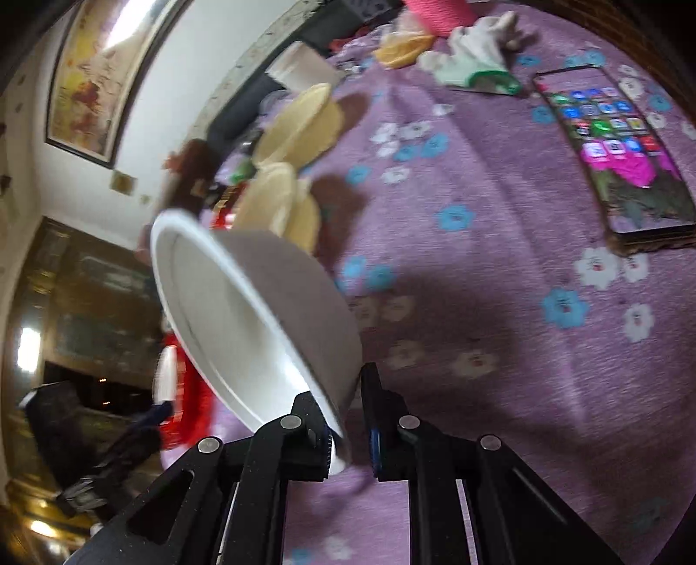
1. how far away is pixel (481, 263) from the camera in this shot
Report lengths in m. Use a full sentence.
From where the picture was taken, pixel (481, 263) is about 0.135 metres away.
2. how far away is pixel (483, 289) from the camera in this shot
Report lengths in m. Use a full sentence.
From where the picture was taken, pixel (483, 289) is about 0.130 metres away.
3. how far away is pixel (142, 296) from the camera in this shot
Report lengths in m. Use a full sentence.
From where the picture was taken, pixel (142, 296) is about 2.705 metres away.
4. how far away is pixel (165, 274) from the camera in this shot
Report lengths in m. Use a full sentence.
From where the picture was taken, pixel (165, 274) is about 0.138 metres away.
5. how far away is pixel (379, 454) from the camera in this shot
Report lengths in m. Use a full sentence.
From where the picture was taken, pixel (379, 454) is about 0.068 metres away.
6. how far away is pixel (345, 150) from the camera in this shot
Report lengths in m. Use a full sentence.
From where the picture was taken, pixel (345, 150) is about 0.256 metres away.
